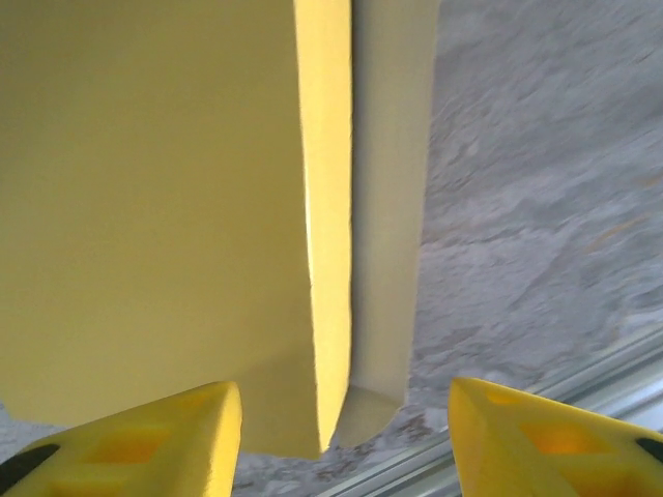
<question>Let me know the depth of the spot at [373, 245]. Answer in m.</question>
<answer>The distance between the lens and the spot at [373, 245] is 0.190 meters.</answer>
<question>How far is the spot at [373, 245] located from the spot at [354, 273]? Answer in m.</question>
<answer>distance from the spot at [373, 245] to the spot at [354, 273] is roughly 0.016 meters</answer>
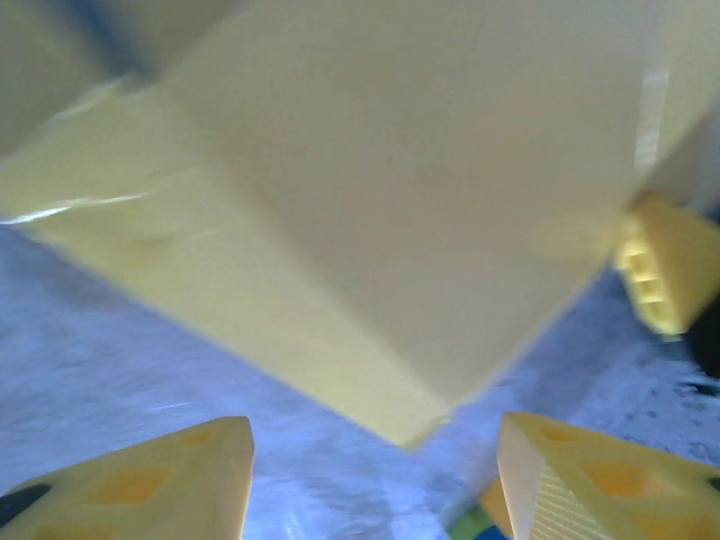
<question>Let me know the depth of the spot at [14, 195]. Answer in m.</question>
<answer>The distance between the lens and the spot at [14, 195] is 0.075 meters.</answer>
<question>How far is the spot at [546, 385] located from the spot at [14, 195]? Answer in m.</question>
<answer>distance from the spot at [546, 385] to the spot at [14, 195] is roughly 0.322 meters</answer>
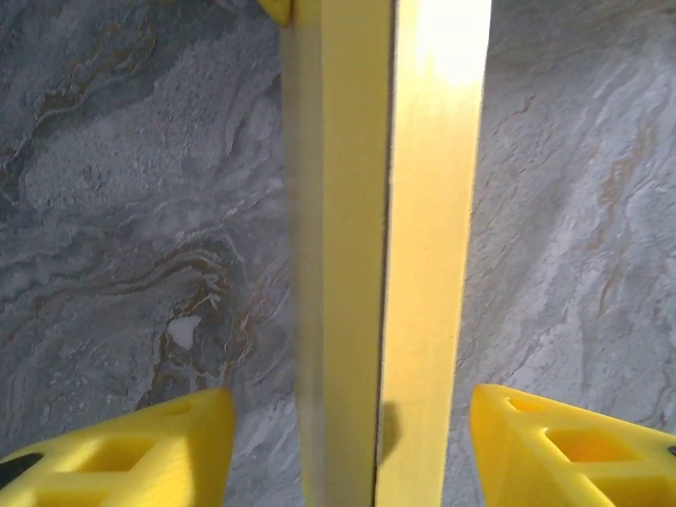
<question>Let me know the depth of the spot at [162, 232]. Answer in m.</question>
<answer>The distance between the lens and the spot at [162, 232] is 0.245 meters.</answer>
<question>How far is the spot at [60, 289] located from the spot at [162, 232]? Answer in m.</question>
<answer>distance from the spot at [60, 289] to the spot at [162, 232] is roughly 0.074 meters</answer>
